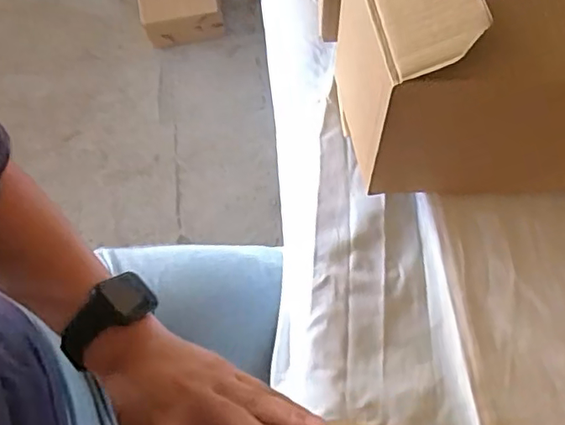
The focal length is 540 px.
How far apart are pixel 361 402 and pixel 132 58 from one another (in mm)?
1070

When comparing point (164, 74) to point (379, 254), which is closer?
point (379, 254)

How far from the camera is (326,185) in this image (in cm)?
48.1

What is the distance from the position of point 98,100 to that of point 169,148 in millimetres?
214

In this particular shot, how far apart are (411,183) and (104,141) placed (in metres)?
0.92

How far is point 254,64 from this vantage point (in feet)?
4.17

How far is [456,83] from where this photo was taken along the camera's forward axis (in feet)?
1.02

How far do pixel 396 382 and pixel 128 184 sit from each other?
34.34 inches

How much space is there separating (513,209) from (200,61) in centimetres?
96.3

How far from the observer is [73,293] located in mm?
380

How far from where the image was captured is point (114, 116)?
1.24m

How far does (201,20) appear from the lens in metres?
1.21

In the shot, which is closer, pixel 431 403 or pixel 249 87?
pixel 431 403

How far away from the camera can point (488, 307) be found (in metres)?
0.44

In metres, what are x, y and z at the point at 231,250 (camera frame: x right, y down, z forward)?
(-0.055, 0.038, 0.595)

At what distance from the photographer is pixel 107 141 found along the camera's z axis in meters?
1.21

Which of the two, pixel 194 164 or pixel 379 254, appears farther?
pixel 194 164

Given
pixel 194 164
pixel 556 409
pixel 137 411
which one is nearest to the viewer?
pixel 137 411

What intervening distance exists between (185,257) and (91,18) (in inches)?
38.26

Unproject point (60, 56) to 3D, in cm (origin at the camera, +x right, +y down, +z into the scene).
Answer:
(-54.3, -38.2, 130.1)

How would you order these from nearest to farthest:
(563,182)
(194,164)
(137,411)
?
(137,411)
(563,182)
(194,164)

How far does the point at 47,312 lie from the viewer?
0.39 meters

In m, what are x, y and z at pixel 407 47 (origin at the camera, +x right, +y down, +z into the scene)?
(0.075, -0.100, 0.314)
